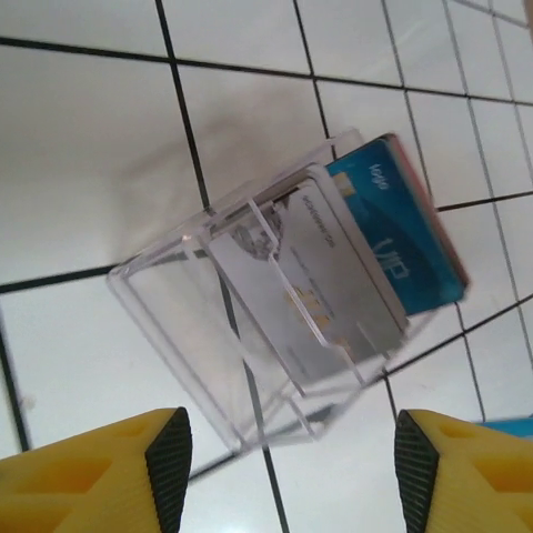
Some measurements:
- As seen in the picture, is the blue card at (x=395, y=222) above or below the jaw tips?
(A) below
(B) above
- (B) above
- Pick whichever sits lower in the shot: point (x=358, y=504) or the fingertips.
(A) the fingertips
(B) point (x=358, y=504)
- (B) point (x=358, y=504)
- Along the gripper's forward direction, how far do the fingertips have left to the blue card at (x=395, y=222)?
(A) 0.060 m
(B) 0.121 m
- (B) 0.121 m
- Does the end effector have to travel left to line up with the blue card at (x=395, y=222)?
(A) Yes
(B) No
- (B) No
